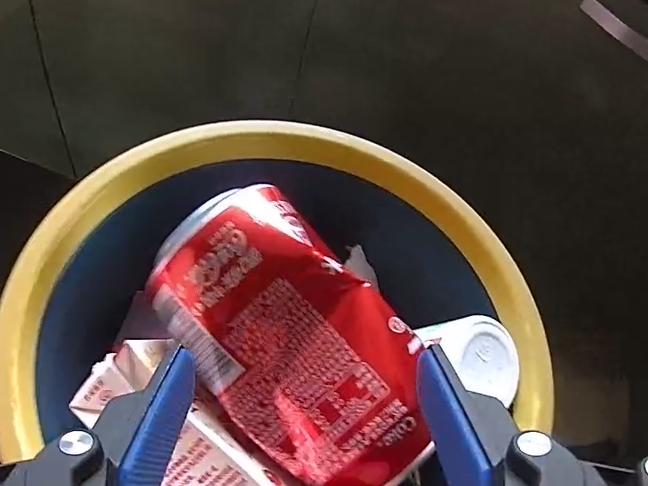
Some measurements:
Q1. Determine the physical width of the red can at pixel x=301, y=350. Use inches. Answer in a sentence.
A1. The real-world width of the red can at pixel x=301, y=350 is close to 2.5in.

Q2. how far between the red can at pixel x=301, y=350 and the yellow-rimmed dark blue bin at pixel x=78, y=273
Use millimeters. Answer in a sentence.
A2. Going straight from the red can at pixel x=301, y=350 to the yellow-rimmed dark blue bin at pixel x=78, y=273 covers 109mm.

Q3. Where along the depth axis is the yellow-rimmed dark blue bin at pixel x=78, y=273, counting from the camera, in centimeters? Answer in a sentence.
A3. The range from the camera to the yellow-rimmed dark blue bin at pixel x=78, y=273 is 18.5cm.

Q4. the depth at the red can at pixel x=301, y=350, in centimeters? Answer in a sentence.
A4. From the lens, the red can at pixel x=301, y=350 is about 14.3cm away.

